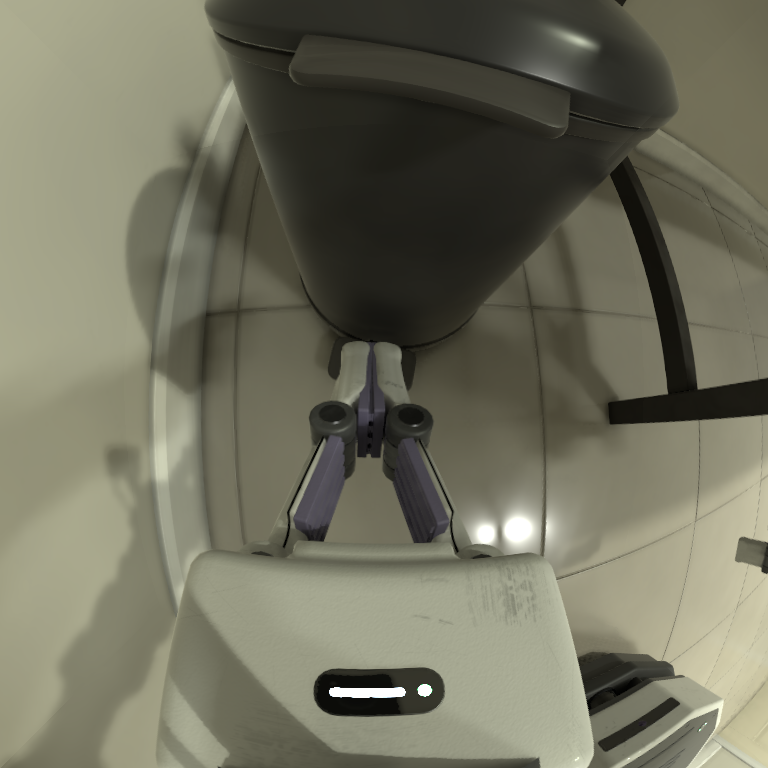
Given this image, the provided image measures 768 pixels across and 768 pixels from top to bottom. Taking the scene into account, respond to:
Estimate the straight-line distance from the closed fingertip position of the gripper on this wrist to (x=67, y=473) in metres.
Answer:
0.237

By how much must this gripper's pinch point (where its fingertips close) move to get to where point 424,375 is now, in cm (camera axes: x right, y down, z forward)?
(5.6, -1.0, 27.1)

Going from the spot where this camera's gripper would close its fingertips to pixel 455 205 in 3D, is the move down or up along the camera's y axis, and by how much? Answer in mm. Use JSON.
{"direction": "up", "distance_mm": 76}

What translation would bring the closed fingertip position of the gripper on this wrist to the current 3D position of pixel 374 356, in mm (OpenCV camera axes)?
(2, -11, -5)

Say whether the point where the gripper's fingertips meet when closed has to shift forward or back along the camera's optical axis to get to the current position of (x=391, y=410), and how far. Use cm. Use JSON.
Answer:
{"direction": "back", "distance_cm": 3.2}

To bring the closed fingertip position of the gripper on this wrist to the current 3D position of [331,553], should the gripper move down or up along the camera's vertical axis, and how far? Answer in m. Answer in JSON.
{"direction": "down", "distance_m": 0.033}

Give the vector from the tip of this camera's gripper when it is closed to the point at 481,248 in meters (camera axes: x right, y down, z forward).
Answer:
(0.058, -0.073, 0.027)

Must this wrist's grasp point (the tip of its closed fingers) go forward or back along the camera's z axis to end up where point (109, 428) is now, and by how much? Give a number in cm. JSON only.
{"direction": "forward", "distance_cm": 7.9}

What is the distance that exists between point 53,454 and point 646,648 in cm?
95.9

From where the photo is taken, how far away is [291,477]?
380 millimetres

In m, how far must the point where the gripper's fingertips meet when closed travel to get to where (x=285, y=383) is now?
0.282

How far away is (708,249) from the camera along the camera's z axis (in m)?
0.504

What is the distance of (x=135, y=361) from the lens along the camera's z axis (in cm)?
25.9

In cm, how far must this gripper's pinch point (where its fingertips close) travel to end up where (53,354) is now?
23.1

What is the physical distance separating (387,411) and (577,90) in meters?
0.122

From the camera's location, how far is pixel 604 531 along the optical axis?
15.66 inches

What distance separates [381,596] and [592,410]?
0.483 metres

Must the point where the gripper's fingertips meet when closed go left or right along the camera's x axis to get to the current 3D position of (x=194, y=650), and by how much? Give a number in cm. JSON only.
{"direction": "left", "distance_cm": 2.4}

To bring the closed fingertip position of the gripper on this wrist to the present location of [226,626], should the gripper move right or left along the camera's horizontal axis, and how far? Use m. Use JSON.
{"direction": "left", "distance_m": 0.019}

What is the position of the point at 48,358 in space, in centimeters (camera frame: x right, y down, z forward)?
(-23.4, -1.8, 14.5)
